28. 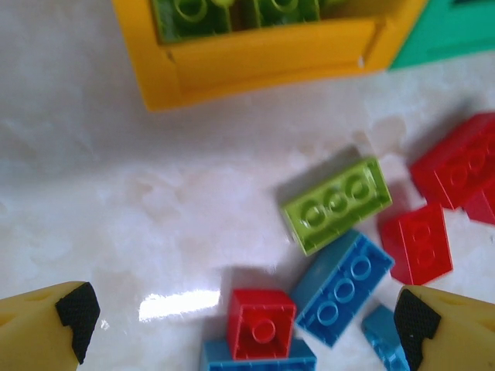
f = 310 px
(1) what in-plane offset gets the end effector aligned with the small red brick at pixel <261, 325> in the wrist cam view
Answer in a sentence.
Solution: Move 9mm right and 69mm down.
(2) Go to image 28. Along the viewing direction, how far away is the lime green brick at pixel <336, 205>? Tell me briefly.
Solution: Depth: 181mm.
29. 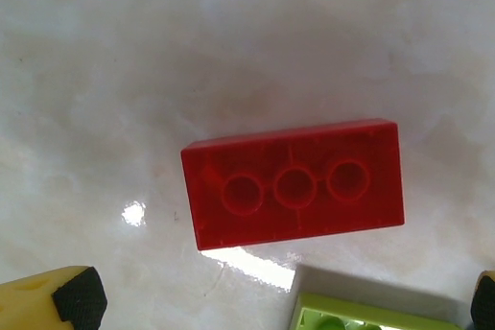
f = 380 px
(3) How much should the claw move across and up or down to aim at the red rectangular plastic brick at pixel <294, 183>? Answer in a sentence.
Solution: Shift it 2mm right and 12mm up.
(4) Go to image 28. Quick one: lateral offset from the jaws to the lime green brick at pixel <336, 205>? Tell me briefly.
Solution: Just about 55mm right.
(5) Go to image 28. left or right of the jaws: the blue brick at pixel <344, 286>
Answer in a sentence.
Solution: For the blue brick at pixel <344, 286>, it's right.
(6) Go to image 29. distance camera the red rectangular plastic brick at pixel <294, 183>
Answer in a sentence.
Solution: The camera is 116mm from the red rectangular plastic brick at pixel <294, 183>.
